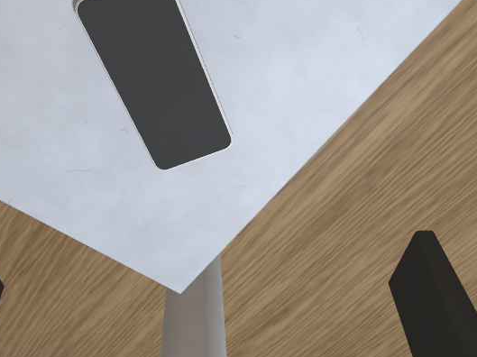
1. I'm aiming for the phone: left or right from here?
left
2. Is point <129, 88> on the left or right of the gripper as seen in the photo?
left
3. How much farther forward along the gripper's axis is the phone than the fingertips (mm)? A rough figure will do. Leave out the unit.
241
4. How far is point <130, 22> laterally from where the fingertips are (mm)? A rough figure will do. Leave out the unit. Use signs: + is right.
-50
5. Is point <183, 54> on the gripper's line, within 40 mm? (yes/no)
No.
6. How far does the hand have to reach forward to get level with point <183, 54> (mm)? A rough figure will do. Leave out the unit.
244
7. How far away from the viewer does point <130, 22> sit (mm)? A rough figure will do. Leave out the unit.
329
